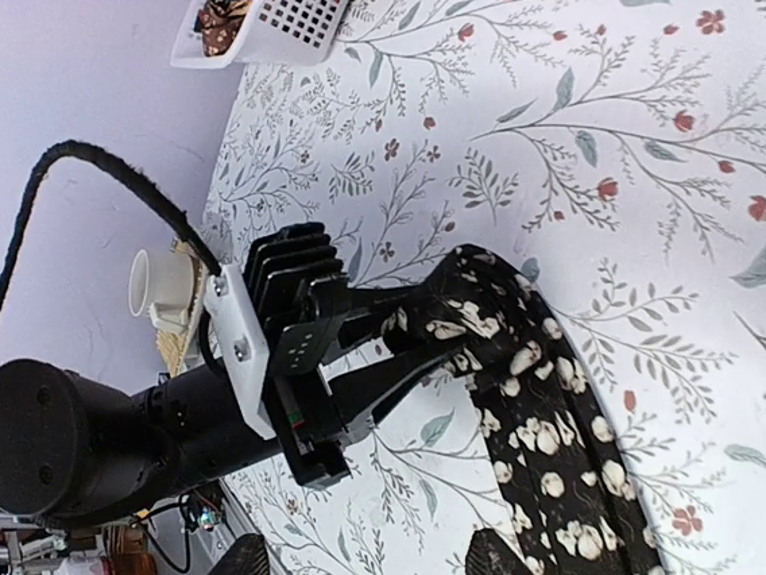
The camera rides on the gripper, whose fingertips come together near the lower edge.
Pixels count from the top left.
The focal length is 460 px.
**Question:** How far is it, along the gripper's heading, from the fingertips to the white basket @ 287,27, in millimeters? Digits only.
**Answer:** 379

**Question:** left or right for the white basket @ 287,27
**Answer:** left

